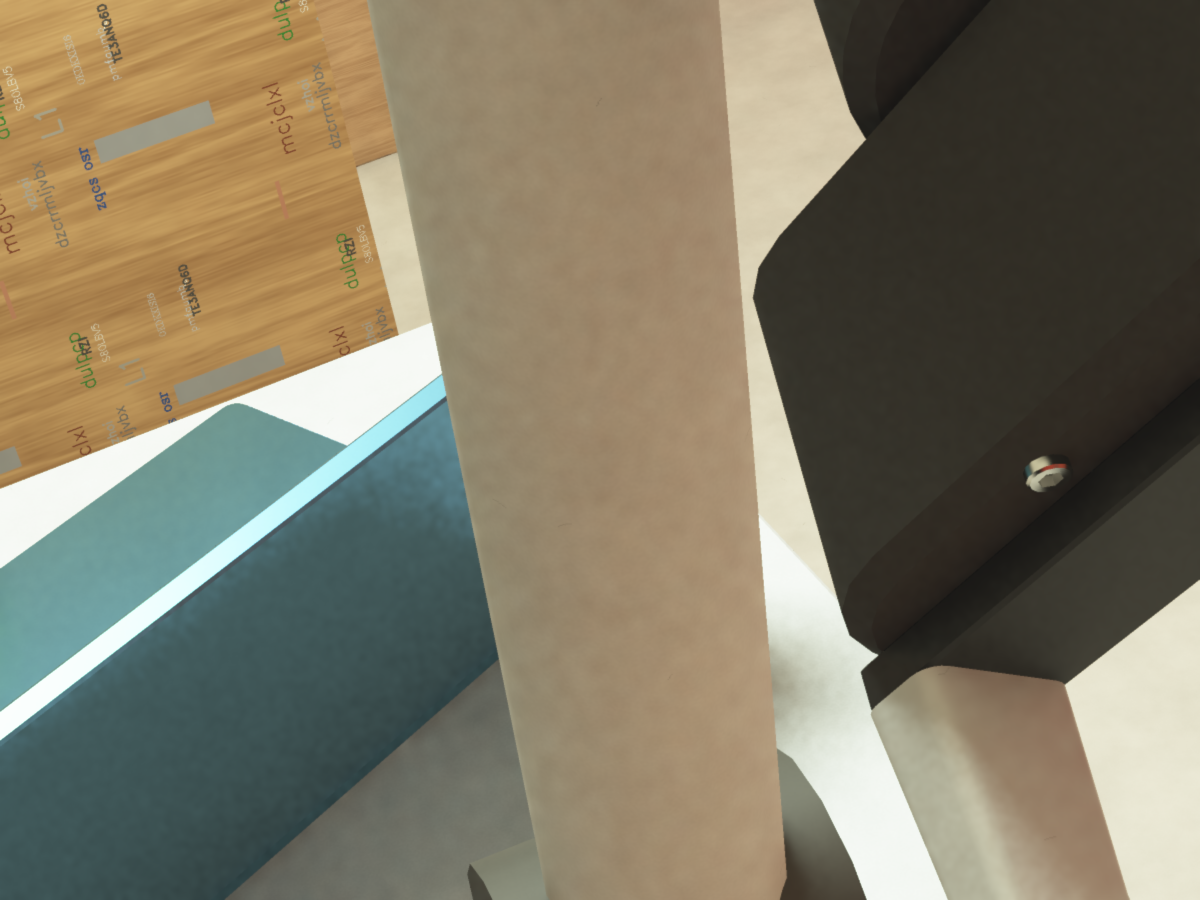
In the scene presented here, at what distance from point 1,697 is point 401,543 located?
0.229 metres

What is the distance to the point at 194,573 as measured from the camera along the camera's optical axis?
0.643 m

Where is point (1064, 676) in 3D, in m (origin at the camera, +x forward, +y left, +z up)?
(0.276, -0.053, -0.026)

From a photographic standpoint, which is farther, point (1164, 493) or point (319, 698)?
point (319, 698)

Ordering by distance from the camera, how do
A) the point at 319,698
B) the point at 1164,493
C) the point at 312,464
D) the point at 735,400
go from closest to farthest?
1. the point at 1164,493
2. the point at 735,400
3. the point at 319,698
4. the point at 312,464

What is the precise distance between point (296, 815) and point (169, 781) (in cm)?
11.0

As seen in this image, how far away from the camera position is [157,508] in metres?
0.968

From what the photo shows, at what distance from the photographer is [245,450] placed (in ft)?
3.250

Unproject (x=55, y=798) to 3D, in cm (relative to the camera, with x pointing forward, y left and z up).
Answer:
(64.8, 14.5, -9.3)

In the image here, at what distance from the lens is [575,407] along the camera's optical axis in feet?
1.340

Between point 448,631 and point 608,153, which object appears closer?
point 608,153

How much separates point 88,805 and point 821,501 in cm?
43.7

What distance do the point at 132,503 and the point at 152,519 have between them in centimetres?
1.6

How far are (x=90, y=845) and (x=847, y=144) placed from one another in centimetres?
205.6

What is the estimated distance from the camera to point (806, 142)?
2.668 m

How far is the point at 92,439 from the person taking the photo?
1419mm

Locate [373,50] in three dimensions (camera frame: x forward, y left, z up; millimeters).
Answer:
(2726, 254, 449)

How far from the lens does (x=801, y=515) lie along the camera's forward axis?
84.05 inches

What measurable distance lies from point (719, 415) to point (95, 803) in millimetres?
312

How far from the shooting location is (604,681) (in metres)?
0.460

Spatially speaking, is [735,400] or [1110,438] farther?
[735,400]

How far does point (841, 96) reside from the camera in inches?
107.85

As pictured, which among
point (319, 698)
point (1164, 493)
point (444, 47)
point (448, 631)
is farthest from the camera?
point (448, 631)
